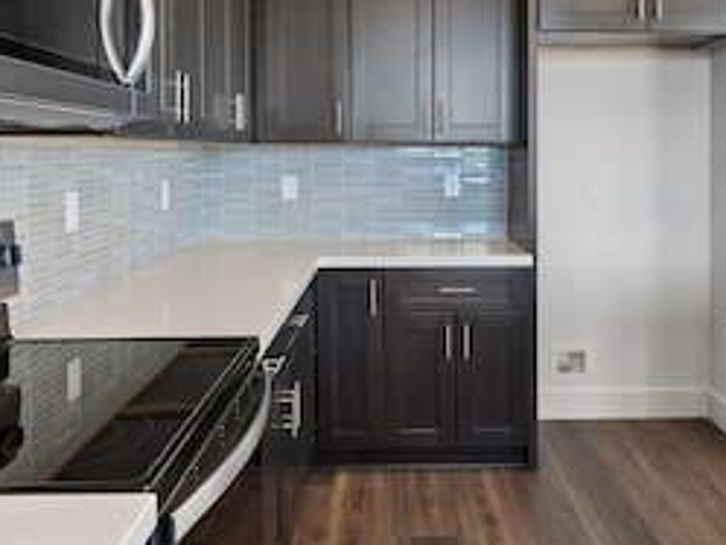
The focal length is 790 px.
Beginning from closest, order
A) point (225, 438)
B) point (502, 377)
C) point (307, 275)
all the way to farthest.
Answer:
point (225, 438) < point (307, 275) < point (502, 377)

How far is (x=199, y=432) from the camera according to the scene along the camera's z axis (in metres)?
1.24

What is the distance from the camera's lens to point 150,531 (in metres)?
0.98

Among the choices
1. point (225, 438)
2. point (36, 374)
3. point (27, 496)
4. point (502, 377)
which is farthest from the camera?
point (502, 377)

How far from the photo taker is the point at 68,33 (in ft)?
4.18

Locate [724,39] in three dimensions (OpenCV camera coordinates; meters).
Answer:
(1.52, -0.98, 3.13)

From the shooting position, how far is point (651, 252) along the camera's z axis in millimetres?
3649

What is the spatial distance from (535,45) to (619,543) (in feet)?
5.90

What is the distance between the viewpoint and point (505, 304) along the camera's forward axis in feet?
10.3

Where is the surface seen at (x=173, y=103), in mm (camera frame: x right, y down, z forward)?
(-503, -464, 2119)

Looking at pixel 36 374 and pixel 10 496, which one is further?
pixel 36 374

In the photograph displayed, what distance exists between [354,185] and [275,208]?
0.38 metres

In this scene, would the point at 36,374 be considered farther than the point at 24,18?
Yes

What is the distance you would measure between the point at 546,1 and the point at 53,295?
2.08m

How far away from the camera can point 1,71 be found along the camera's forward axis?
1.01 meters

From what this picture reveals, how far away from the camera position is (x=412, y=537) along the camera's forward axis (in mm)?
2749

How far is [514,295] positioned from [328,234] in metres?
1.00

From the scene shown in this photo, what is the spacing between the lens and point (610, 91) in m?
3.54

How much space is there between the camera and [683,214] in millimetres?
3600

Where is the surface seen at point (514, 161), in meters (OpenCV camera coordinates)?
(0.69, -0.51, 3.51)

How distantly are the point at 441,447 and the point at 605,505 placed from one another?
2.14 ft

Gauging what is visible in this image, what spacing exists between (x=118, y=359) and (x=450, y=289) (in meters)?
1.74
